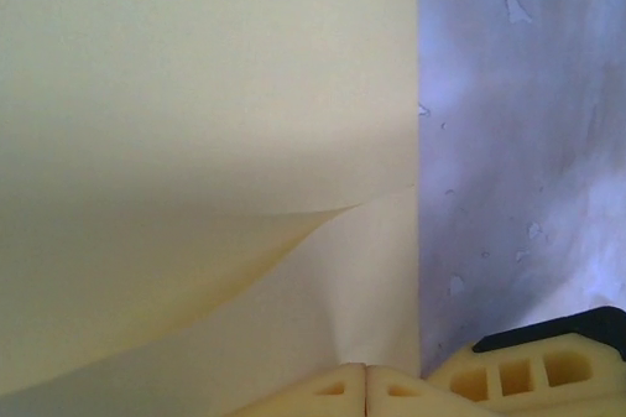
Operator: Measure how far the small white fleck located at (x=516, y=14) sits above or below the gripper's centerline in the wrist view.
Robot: 6.2 centimeters up in the wrist view.
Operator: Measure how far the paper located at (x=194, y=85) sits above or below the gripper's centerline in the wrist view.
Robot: 5.7 centimeters up in the wrist view.
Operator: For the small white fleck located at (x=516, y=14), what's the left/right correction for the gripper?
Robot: Close to 4.2 centimeters to the right.
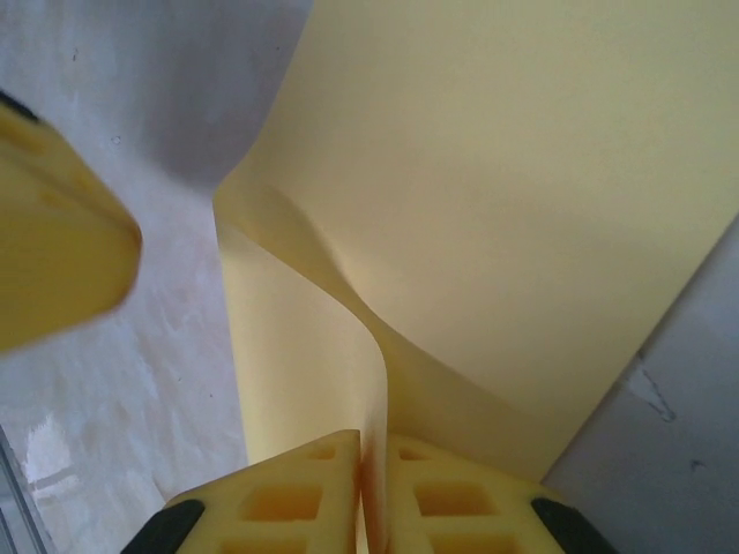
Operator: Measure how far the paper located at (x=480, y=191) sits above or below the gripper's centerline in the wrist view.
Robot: 5.1 centimeters up in the wrist view.
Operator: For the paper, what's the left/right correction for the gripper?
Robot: Close to 2.0 centimeters to the right.
